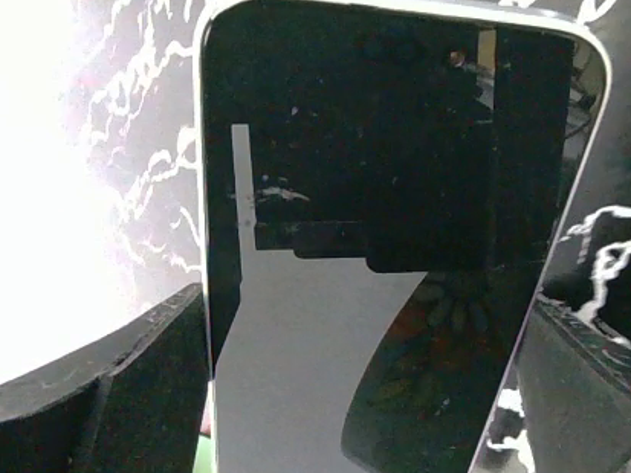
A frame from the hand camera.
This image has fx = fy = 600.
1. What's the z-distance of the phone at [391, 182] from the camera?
10.8 centimeters
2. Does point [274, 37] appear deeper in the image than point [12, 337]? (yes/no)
No
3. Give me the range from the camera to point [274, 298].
12.4 centimeters
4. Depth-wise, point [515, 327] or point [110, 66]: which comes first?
Point [515, 327]
